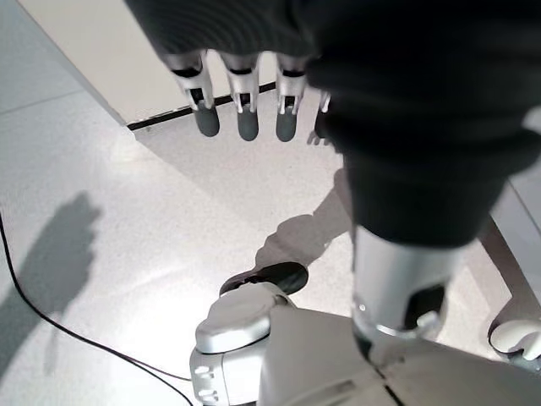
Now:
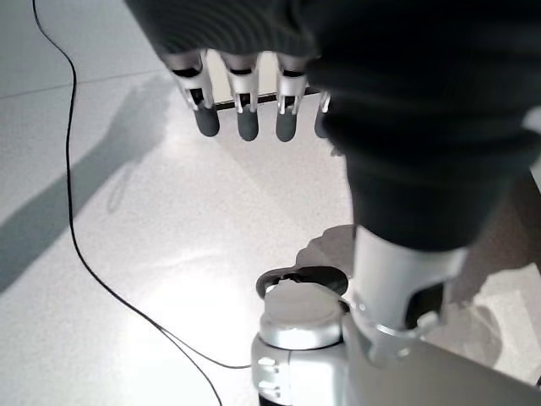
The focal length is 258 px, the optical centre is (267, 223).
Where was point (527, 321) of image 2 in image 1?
[469, 280]
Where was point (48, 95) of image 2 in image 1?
out of view
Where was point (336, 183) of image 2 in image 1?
[282, 181]
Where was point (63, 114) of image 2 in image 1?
out of view
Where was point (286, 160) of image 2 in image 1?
[231, 165]
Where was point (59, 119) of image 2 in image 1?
out of view
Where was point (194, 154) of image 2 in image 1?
[135, 172]
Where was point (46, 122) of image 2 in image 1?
out of view
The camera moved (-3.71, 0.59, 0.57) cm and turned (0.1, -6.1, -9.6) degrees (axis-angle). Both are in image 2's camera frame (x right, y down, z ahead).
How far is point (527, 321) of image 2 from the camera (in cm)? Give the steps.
In image 1: (469, 280)
Lens distortion: small
Corrected for the turn = (469, 280) rotated by (-0.1, 6.1, 9.6) degrees = (503, 324)
Parallax in x = 503 − 527 = -24 px
Pixels from centre = 503 − 267 = 236 px
Depth = (focal length × move right − pixels from centre × move ahead) ÷ parallax = (258 × (-3.71) − 236 × 0.57) ÷ (-24) = (-957.18 − 134.52) ÷ (-24) = -1091.7 ÷ (-24) = 45.5 cm
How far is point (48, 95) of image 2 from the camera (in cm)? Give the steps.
In image 1: out of view, so can't triangulate
Estimated depth ≈ 65.4 cm
